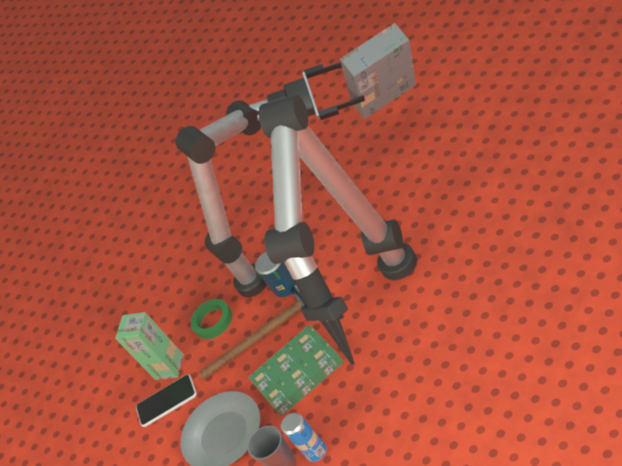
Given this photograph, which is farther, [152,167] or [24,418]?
[152,167]

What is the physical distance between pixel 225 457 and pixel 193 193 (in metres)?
0.930

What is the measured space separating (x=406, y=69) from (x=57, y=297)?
1.200 meters

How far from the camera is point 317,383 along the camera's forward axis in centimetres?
284.8

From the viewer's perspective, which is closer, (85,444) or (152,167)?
(85,444)

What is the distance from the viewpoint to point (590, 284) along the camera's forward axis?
269.7 centimetres

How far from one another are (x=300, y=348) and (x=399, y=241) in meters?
0.346

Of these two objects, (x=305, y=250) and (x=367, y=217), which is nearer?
(x=305, y=250)

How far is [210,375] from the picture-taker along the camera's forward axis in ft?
9.858

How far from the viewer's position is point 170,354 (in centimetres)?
304.5

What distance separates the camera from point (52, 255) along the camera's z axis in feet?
11.758

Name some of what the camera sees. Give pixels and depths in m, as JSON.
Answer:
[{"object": "phone", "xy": [165, 400], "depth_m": 3.017}, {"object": "book", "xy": [295, 370], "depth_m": 2.861}]

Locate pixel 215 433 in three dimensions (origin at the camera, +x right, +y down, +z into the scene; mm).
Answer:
(-226, 477, 2887)

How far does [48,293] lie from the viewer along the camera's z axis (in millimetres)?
3483

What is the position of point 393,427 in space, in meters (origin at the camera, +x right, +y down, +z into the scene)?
(0.183, 0.430, 2.685)

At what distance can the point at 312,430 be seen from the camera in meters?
2.670

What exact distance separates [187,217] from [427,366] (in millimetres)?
978

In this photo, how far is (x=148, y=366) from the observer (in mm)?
3038
